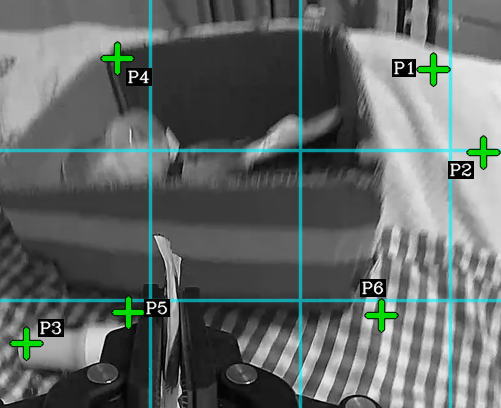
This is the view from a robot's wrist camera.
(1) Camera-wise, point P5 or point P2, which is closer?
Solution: Point P5
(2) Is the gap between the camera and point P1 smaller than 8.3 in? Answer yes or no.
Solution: No
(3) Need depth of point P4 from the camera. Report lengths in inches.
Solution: About 14.8 in
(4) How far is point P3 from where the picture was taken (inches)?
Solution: About 9.8 in
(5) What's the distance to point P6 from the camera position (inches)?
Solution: About 11.2 in
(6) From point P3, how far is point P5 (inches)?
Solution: About 3.5 in
